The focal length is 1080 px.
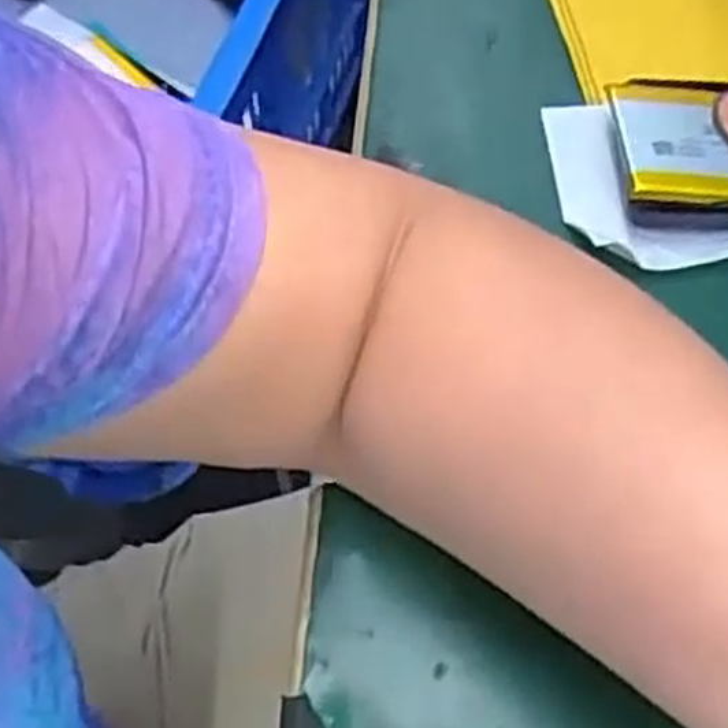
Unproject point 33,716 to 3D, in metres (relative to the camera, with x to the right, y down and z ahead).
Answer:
(-0.081, 0.086, 0.278)

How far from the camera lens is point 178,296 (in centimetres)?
25.3

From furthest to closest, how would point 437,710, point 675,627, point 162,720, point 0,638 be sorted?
point 162,720 → point 437,710 → point 0,638 → point 675,627

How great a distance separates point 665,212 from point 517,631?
0.17 m

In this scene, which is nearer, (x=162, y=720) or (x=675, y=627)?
(x=675, y=627)

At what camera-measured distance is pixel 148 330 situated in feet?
0.82

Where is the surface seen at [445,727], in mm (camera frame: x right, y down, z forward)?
(24, 107, 323)

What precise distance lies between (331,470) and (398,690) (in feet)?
0.23

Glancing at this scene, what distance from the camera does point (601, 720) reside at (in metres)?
0.32

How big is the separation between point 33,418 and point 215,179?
68 mm

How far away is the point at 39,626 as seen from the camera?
28.7 centimetres

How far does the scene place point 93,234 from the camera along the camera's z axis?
236 millimetres

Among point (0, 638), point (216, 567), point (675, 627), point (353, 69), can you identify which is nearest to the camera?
point (675, 627)

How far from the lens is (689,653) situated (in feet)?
0.80

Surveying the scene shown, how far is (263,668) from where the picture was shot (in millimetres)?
466

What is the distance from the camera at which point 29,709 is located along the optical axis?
0.28 metres

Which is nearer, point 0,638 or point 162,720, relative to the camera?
point 0,638

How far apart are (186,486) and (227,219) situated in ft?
1.18

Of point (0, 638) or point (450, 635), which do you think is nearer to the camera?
point (0, 638)

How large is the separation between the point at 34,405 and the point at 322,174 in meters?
0.11

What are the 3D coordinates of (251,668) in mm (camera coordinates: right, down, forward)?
(-47, 128, 468)

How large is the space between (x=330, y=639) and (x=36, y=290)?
0.527 feet

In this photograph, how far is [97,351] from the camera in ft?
0.81
